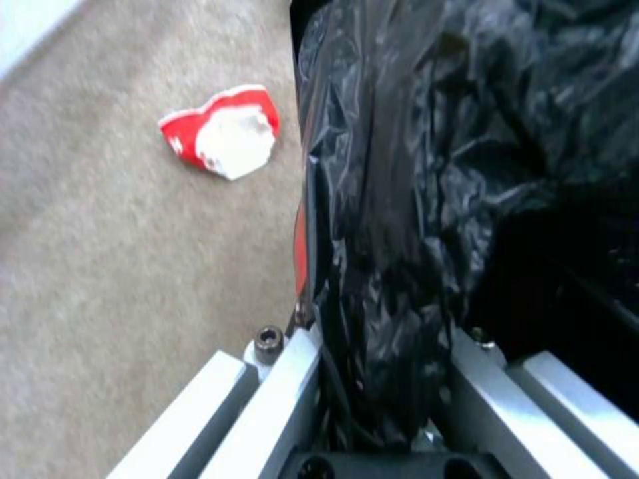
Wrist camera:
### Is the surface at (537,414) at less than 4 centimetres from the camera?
no

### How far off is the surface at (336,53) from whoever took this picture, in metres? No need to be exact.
about 0.09 metres

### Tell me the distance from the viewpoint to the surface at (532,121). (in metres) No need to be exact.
about 0.07 metres

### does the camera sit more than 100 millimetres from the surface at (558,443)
no

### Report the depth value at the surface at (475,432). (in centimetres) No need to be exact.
about 7 centimetres

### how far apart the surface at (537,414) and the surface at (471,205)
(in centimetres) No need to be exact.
about 4 centimetres

